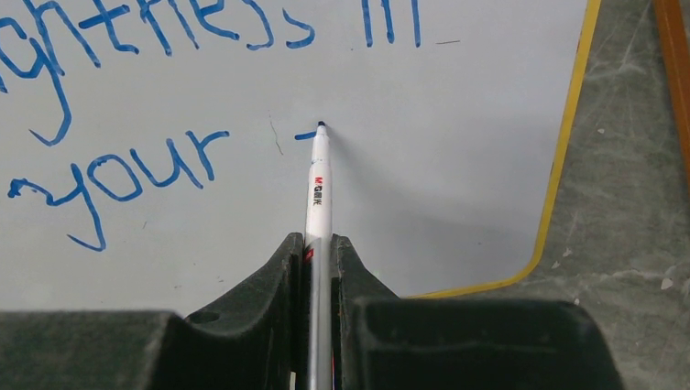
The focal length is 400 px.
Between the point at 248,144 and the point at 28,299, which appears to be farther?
the point at 28,299

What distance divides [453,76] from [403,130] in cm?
3.5

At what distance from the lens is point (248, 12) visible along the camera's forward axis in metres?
0.164

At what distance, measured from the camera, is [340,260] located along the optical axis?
0.378ft

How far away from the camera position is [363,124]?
0.198 m

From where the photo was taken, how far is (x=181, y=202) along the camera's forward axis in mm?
209

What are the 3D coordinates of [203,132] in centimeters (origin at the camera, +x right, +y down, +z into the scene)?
(-6.8, -3.0, 19.0)

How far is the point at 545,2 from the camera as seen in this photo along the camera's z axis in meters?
0.178

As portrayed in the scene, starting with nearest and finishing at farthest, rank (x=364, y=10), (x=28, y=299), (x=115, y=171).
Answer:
(x=364, y=10) < (x=115, y=171) < (x=28, y=299)

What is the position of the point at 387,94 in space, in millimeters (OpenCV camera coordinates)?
(20, -48, 192)

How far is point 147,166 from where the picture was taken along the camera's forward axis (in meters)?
0.195

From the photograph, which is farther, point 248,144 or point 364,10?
point 248,144

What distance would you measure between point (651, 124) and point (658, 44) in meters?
0.088

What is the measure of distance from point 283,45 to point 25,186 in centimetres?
14.6

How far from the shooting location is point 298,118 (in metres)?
0.192

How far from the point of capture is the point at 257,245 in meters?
0.231

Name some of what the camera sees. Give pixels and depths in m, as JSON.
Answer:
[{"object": "marker", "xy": [318, 185], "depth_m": 0.160}]

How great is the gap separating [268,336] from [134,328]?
43mm
